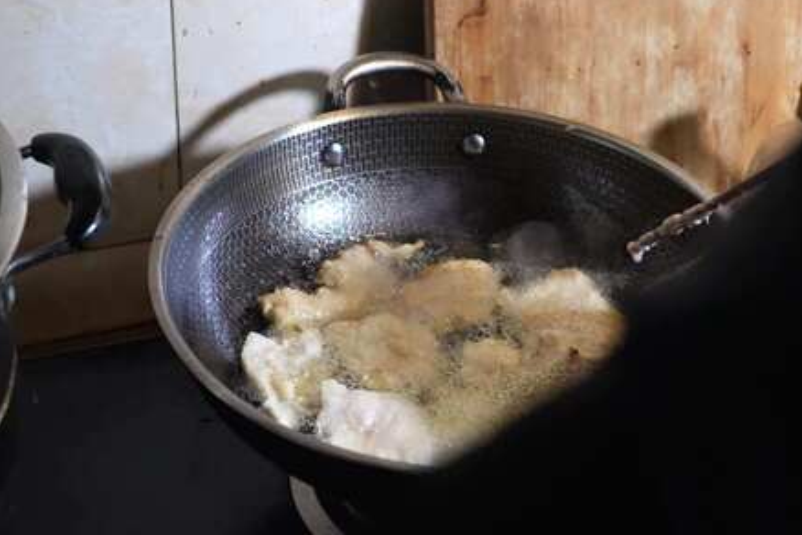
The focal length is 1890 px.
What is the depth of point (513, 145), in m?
1.176
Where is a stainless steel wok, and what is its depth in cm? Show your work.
Pixel: (398, 202)
Edge pixels: (156, 312), (661, 158)
Span in pixels = √((661 - 156)² + (312 - 158)²) = 528 px
True span ≈ 32.4 cm
Distance from the camera = focal length × true span / span in pixels = 1890 × 32.4 / 528 = 116.0 cm
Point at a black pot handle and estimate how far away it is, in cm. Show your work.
Pixel: (72, 193)
Edge pixels: (65, 253), (75, 138)
Span in pixels = √((75 - 65)² + (253 - 138)²) = 115 px
True span ≈ 6.0 cm
Distance from the camera = focal length × true span / span in pixels = 1890 × 6.0 / 115 = 98.6 cm
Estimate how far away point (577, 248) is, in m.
1.184
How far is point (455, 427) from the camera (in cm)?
104.2
